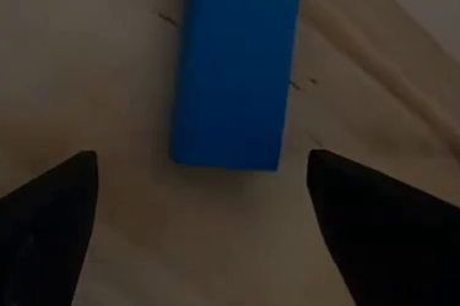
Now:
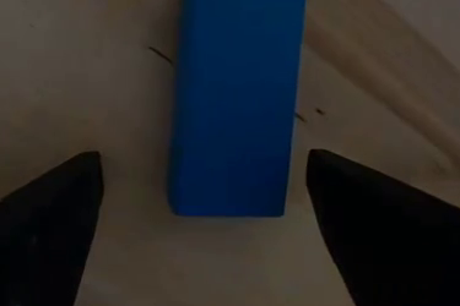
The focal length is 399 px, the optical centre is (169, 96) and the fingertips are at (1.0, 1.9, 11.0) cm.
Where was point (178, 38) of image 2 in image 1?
[185, 4]
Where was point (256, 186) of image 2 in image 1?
[252, 143]
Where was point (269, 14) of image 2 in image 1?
out of view
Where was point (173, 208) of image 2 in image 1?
[175, 157]
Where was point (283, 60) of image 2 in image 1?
[281, 22]
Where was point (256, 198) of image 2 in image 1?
[252, 153]
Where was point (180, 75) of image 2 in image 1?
[185, 39]
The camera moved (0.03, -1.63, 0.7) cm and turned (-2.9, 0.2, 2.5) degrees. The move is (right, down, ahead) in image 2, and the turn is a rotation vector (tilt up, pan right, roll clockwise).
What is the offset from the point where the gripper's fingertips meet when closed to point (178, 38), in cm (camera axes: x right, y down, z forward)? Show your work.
Same point in image 1: (185, 4)
Lens distortion: small
Without the rotation = (185, 4) rotated by (2.9, -0.2, -2.5) degrees = (179, -18)
Parallax in y = -18 - 38 = -56 px
Pixels from centre = -18 - 96 = -114 px
Depth = (focal length · move down - pixels from centre · move ahead) / parallax = (399 · (-1.63) - (-114) · 0.7) / (-56) = (-650.37 - (-79.8)) / (-56) = -570.57 / (-56) = 10.2 cm
Right of the camera = (x - centre x) · depth / focal length = (178 - 169) · 10.2 / 399 = 0.2 cm
Down from the camera = (y - centre y) · depth / focal length = (38 - 96) · 10.2 / 399 = -1.5 cm
From the fingertips = (right, down, depth) - fingertips = (0.2, -1.5, 10.2) - (1.0, 1.9, 11.0) = (-0.8, -3.4, -0.8) cm
Is that point where the fingertips would close? no
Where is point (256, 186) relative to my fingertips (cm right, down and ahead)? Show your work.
Same point in image 1: (252, 143)
Lens distortion: small
Without the rotation = (252, 143) rotated by (2.9, -0.2, -2.5) degrees = (252, 119)
Parallax in y = 119 - 186 = -67 px
Pixels from centre = 119 - 96 = 23 px
Depth = (focal length · move down - pixels from centre · move ahead) / parallax = (399 · (-1.63) - 23 · 0.7) / (-67) = (-650.37 - 16.1) / (-67) = -666.47 / (-67) = 9.9 cm
Right of the camera = (x - centre x) · depth / focal length = (256 - 169) · 9.9 / 399 = 2.2 cm
Down from the camera = (y - centre y) · depth / focal length = (186 - 96) · 9.9 / 399 = 2.2 cm
From the fingertips = (right, down, depth) - fingertips = (2.2, 2.2, 9.9) - (1.0, 1.9, 11.0) = (1.2, 0.3, -1.1) cm
Is that point where the fingertips would close? yes
